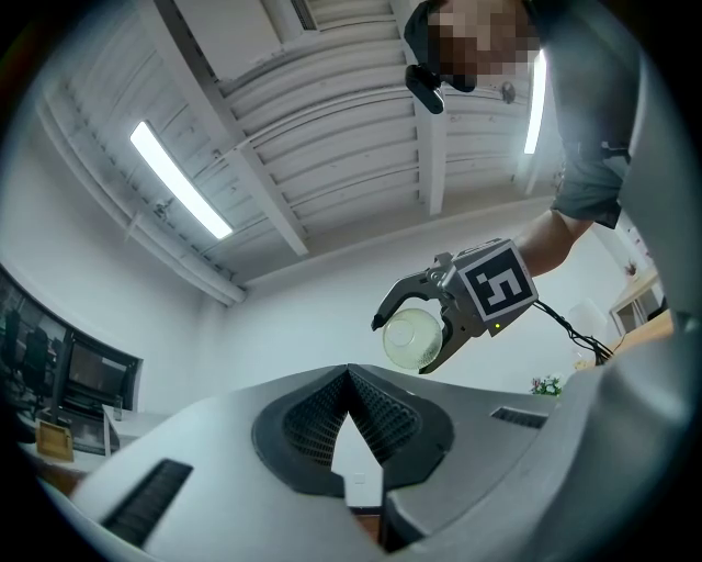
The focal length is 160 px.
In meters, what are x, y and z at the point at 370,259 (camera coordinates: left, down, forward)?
(-0.204, -0.169, 1.683)

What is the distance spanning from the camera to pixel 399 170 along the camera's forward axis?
1.378 metres

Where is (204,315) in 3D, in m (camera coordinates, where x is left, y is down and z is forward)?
(1.964, 0.536, 1.767)

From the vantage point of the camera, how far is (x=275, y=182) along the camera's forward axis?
132.6 cm

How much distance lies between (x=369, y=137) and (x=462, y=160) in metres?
0.985

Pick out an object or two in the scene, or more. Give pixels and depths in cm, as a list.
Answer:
- cup [415, 338]: 21.3 cm

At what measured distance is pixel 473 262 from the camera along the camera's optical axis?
154 mm

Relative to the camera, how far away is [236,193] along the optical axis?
1.318 meters

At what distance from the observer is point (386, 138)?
1141 mm

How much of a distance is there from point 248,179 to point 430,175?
1.493 meters

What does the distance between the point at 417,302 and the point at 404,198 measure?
1.097 meters

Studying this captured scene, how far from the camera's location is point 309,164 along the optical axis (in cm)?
125.2

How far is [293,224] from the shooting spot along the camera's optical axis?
151.5 cm

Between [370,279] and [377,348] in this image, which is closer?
[377,348]

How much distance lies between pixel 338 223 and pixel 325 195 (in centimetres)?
35.0

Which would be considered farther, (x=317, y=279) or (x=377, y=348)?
(x=317, y=279)

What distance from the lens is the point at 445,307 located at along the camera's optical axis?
0.208m

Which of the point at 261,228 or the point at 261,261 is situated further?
the point at 261,261
